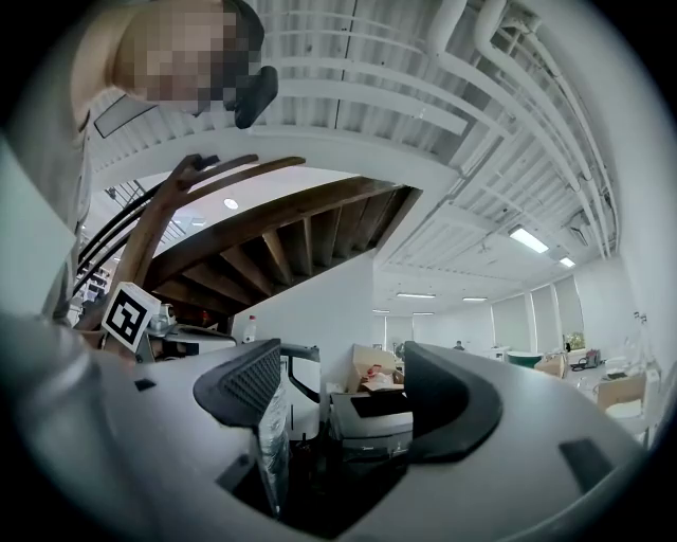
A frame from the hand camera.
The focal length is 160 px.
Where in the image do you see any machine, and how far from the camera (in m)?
<370, 409>, 0.70 meters
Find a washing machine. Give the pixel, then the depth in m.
No washing machine visible
